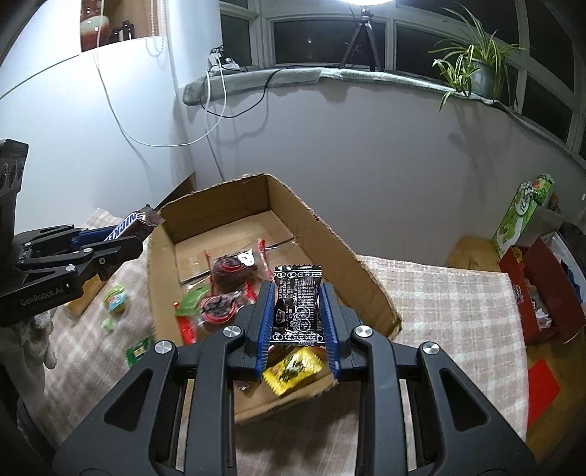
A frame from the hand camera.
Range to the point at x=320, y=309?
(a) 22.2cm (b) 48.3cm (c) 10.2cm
c
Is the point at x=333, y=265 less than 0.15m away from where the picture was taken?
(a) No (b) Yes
a
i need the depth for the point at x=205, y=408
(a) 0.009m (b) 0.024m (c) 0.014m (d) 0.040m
d
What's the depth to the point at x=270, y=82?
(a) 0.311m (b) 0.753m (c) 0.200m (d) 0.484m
d
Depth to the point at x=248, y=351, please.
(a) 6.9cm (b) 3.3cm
a
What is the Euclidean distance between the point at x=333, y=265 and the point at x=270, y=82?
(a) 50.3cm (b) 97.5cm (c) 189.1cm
a
